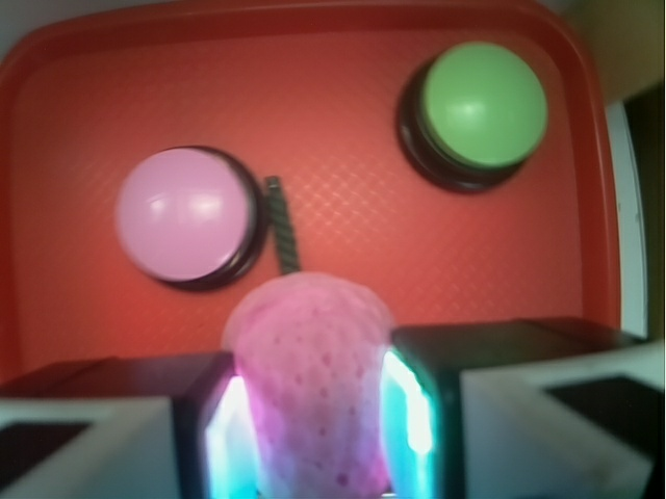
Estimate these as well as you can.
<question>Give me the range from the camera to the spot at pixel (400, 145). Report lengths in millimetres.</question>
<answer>219 mm</answer>
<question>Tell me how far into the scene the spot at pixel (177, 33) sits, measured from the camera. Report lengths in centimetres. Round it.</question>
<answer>22 cm</answer>
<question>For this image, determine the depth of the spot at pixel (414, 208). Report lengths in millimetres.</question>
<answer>218 mm</answer>
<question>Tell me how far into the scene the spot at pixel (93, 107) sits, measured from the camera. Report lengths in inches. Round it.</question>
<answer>8 in</answer>
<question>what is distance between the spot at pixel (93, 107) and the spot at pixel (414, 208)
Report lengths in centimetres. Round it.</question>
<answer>22 cm</answer>
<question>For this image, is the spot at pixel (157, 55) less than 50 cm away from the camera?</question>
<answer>Yes</answer>
